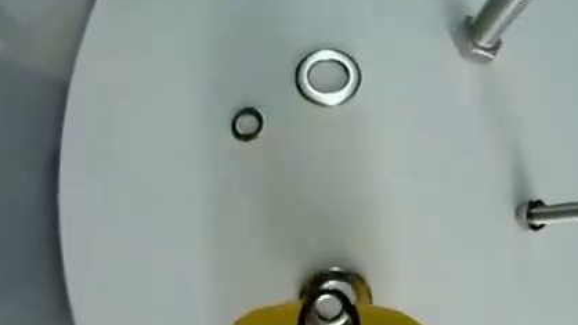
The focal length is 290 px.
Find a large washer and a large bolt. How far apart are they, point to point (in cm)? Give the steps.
Large washer: at (304, 79), depth ≈ 15.8 cm
Large bolt: at (499, 11), depth ≈ 11.8 cm
Offset in the image plane ≈ 11.2 cm
Depth offset = 15.8 - 11.8 = 4.0 cm
Distance = √(offset in the image plane² + depth offset²) = √(11.2² + 4.0²) = 11.9 cm
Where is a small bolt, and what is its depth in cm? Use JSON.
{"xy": [569, 210], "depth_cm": 10.1}
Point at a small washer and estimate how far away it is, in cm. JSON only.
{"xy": [235, 126], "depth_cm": 15.5}
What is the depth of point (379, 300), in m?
0.139
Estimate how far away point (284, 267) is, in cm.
14.3
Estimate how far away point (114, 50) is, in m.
0.169
